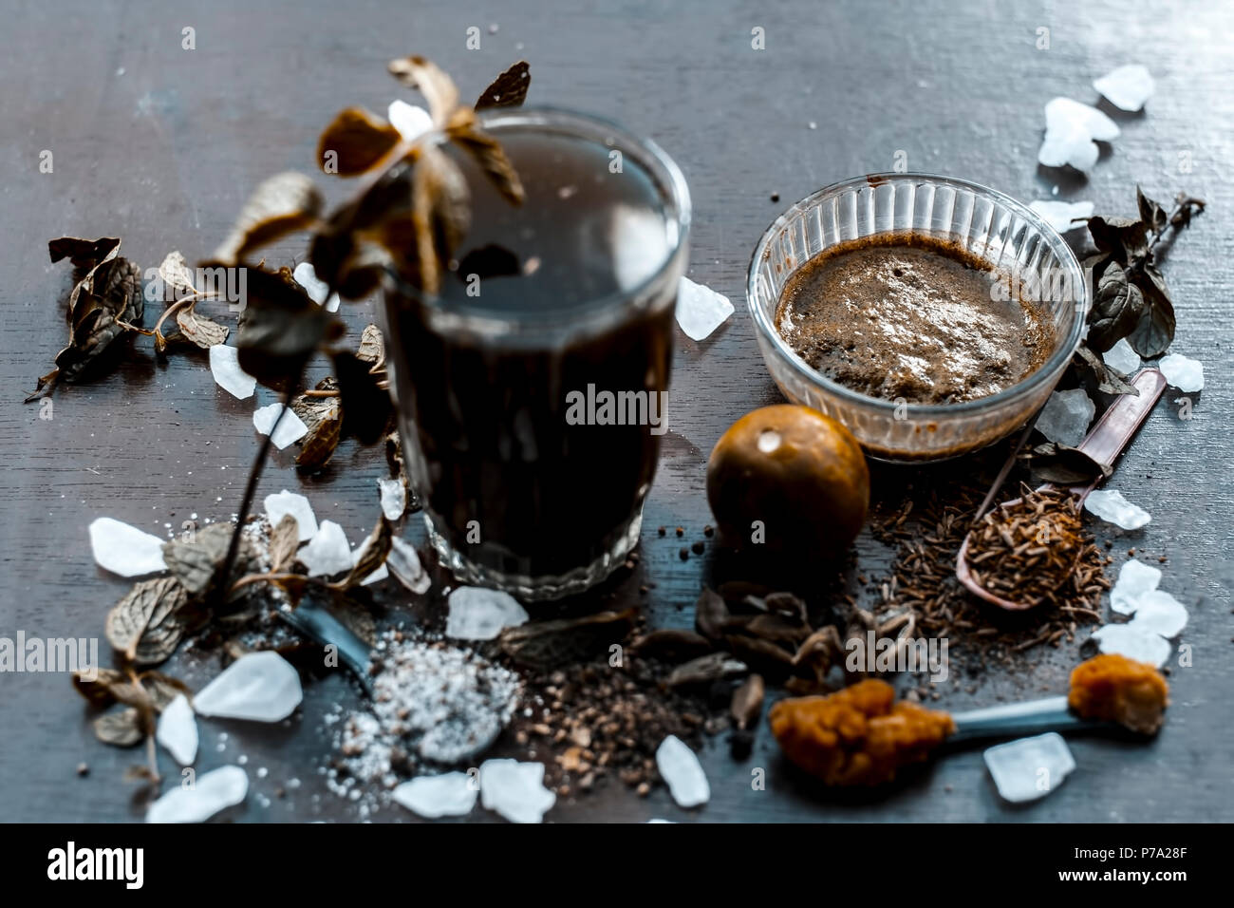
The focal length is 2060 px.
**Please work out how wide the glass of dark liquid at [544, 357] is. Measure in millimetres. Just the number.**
68

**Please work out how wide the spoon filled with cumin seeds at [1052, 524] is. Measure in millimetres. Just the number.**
33

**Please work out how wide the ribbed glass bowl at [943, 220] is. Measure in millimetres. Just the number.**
96

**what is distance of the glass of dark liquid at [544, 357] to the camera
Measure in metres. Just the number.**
0.478

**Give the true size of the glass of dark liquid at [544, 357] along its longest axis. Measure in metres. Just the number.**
0.115

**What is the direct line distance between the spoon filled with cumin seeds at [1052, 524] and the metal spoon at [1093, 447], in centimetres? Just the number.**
3.6

